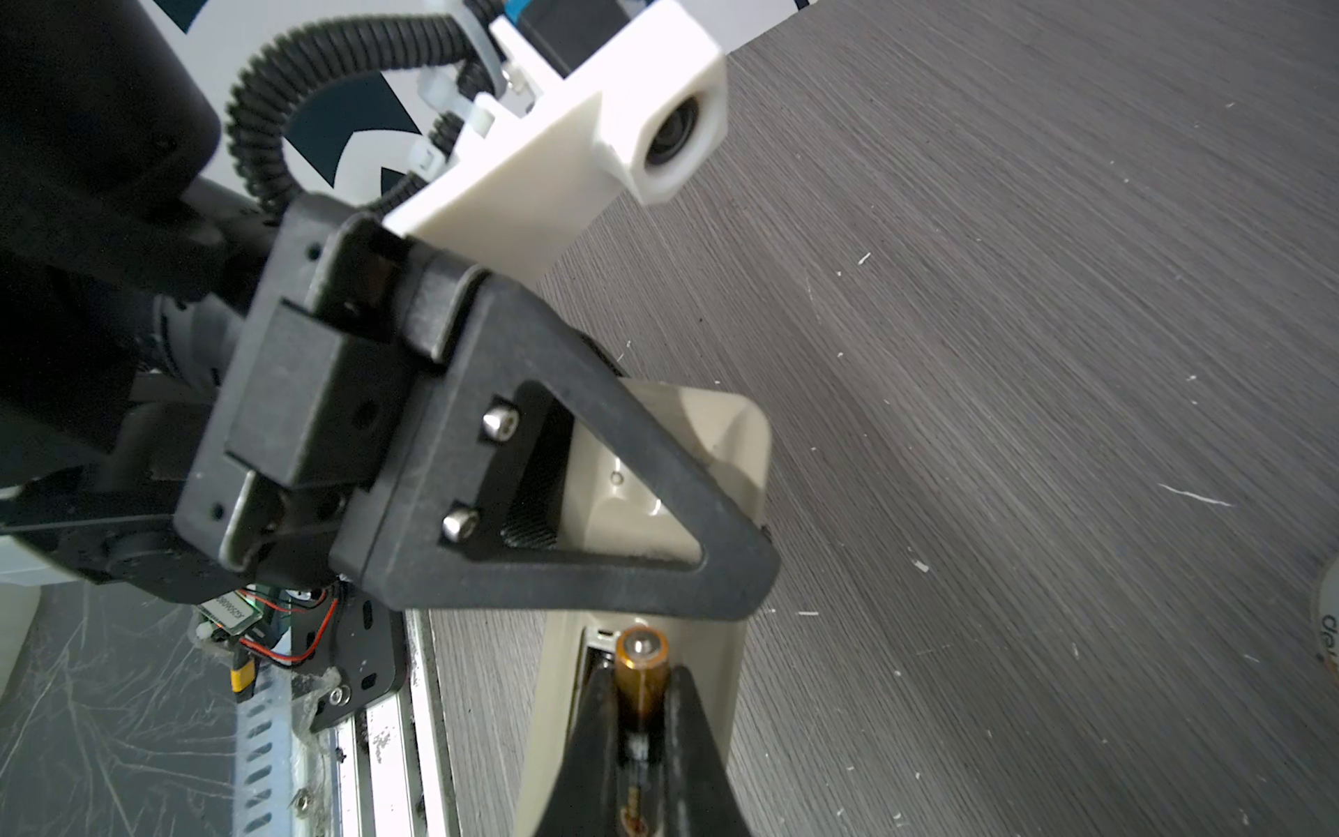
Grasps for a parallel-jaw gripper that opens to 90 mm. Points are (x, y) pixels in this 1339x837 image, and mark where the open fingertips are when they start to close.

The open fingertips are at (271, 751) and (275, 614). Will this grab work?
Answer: No

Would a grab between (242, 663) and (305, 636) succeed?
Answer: No

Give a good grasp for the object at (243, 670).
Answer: [[264, 656], [282, 701]]

